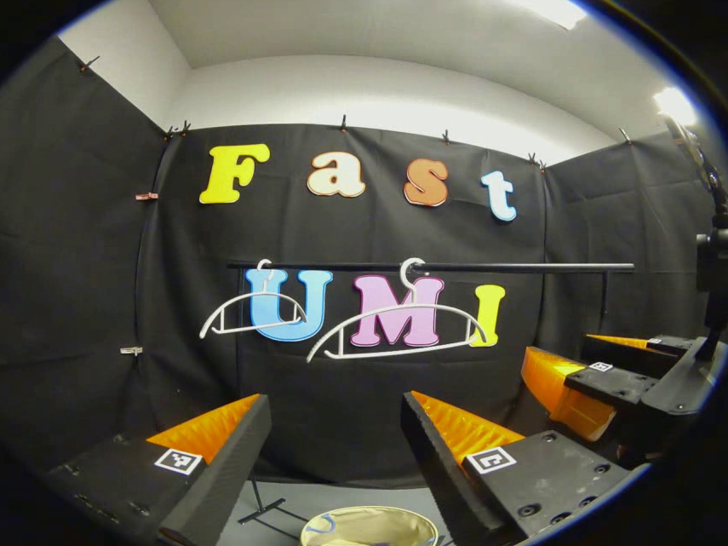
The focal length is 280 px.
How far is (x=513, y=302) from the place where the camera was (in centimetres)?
109.4

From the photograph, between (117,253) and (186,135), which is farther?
(186,135)

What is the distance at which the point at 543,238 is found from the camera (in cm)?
115.5

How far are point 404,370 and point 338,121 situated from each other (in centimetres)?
126.1

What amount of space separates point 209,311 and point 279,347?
1.053ft

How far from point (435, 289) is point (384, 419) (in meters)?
0.648

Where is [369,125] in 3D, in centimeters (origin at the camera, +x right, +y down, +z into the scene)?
(4.2, -77.9, 110.2)

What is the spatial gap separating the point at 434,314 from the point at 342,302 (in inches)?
14.47

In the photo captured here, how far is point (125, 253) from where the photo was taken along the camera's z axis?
74.2 cm

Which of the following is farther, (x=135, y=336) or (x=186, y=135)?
(x=186, y=135)

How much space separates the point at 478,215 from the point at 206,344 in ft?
4.268

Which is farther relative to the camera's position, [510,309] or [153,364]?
[510,309]

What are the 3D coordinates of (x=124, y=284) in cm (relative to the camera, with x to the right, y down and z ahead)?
(-90.5, 5.0, 74.1)

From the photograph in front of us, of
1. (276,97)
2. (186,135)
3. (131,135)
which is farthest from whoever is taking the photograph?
(276,97)

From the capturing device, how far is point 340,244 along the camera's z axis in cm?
102.3

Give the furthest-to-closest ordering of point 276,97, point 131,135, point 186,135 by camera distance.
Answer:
1. point 276,97
2. point 186,135
3. point 131,135

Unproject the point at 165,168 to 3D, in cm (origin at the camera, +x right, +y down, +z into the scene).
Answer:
(-86.8, -53.8, 88.9)

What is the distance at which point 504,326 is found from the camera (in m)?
1.079

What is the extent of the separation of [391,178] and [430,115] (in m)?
0.643

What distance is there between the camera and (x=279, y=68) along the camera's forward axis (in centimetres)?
131.9

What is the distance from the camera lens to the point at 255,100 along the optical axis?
1278 mm

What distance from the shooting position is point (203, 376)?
0.916m

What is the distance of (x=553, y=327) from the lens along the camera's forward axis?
1033mm
